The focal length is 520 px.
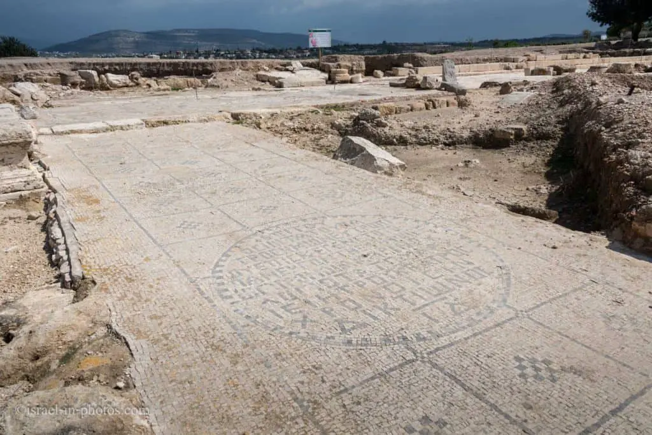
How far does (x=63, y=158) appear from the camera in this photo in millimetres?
7871

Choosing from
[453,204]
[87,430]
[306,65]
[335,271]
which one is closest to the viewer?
[87,430]

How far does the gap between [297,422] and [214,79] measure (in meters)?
17.0

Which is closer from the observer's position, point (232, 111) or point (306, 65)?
point (232, 111)

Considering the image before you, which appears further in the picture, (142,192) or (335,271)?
(142,192)

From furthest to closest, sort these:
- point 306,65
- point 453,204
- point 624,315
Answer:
1. point 306,65
2. point 453,204
3. point 624,315

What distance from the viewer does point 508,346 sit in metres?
3.09

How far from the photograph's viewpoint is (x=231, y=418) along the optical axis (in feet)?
8.30

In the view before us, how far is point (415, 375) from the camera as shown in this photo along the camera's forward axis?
112 inches

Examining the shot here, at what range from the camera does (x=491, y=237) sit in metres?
4.72

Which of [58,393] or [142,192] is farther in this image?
[142,192]

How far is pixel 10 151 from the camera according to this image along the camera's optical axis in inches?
262

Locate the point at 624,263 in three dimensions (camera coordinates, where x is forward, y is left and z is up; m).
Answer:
(4.16, -2.41, -0.38)

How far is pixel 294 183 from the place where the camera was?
6.54 meters

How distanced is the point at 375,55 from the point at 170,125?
14288 mm

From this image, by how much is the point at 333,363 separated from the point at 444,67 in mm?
15104

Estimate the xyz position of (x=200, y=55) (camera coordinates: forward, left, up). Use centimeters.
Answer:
(4172, 1013, 1314)

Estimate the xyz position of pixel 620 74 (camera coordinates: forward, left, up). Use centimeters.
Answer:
(1273, -727, 354)

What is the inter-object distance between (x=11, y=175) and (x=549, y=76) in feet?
55.7

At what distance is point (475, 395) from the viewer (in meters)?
2.69

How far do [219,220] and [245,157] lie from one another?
2815 millimetres

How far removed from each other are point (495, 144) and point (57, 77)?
48.3 feet

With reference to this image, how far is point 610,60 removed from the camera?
74.1ft
